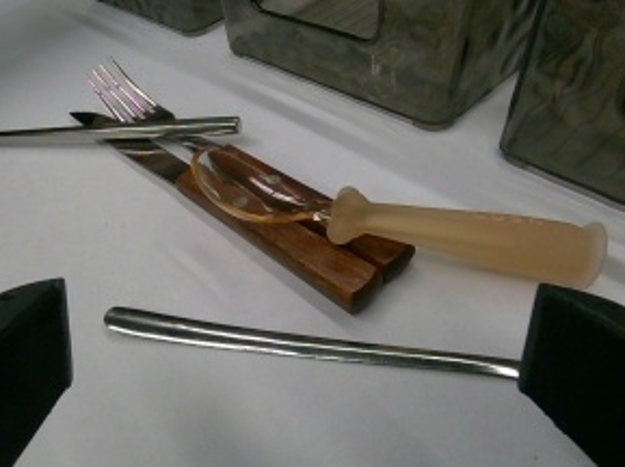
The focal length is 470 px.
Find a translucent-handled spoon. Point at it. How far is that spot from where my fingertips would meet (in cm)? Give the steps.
Where the fingertips would meet: at (283, 287), depth ~ 11.2 cm
Translucent-handled spoon: at (550, 251), depth ~ 13.7 cm
Forward = object depth - fingertip depth = 13.7 - 11.2 = 2.5 cm
Right of the fingertips ~ 8.1 cm
Down from the fingertips ~ -0.9 cm
Total distance = sqrt(forward**2 + right**2 + down**2) = sqrt(2.5**2 + 8.1**2 + (-0.9)**2) = 8.5 cm
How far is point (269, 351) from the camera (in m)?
0.147
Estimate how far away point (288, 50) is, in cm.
24.1
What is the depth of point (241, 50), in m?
0.273
